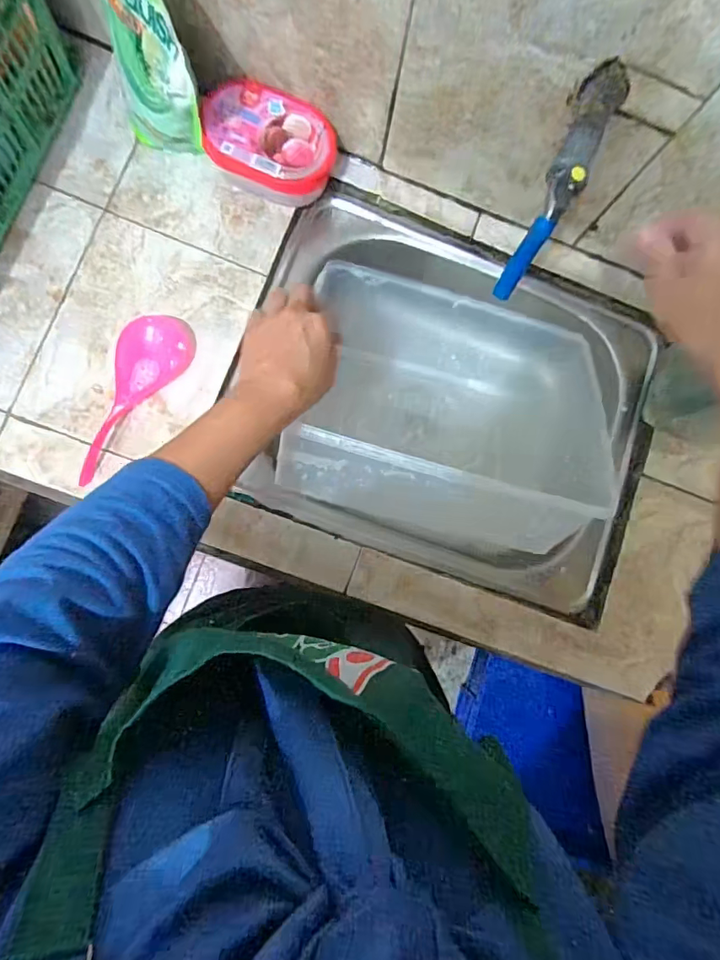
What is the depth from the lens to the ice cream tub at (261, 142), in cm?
55.3
